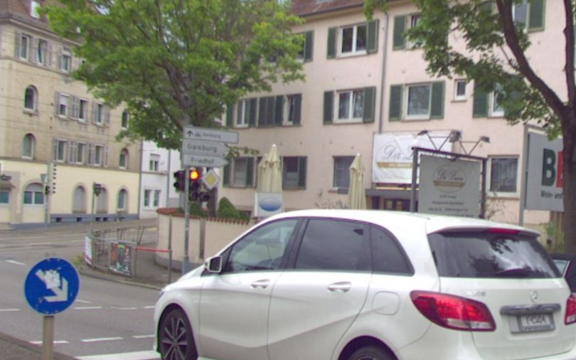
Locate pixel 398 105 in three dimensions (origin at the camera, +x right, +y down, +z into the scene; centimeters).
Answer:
(463, -300, 2935)

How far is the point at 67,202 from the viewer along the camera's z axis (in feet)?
173

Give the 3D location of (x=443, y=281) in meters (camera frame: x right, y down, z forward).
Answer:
(1.00, 0.63, 4.46)

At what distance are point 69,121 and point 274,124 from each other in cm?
2309

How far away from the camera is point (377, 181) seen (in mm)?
29604

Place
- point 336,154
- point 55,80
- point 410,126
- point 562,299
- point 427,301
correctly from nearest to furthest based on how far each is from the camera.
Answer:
point 427,301
point 562,299
point 410,126
point 336,154
point 55,80

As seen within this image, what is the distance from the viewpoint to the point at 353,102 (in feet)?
104

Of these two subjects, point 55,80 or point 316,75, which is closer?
point 316,75

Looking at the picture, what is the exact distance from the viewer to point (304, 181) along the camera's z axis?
33278 millimetres

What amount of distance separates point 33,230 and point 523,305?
4884 centimetres

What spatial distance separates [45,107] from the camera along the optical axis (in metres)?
50.4

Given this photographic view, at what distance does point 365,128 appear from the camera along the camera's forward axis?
30570mm

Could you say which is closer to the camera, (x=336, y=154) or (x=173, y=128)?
(x=173, y=128)

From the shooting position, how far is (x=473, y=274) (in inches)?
174

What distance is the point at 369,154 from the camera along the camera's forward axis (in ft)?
99.7

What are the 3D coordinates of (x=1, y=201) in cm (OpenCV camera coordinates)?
(-1824, 141, 4793)

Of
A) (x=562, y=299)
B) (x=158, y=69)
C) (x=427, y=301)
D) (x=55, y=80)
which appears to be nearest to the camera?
(x=427, y=301)

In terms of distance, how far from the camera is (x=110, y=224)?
187ft

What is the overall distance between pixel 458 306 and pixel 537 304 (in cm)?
63

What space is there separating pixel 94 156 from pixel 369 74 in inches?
1195

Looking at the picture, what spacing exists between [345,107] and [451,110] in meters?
6.31

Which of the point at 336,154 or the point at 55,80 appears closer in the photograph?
the point at 336,154

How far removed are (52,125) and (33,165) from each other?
3.12 metres
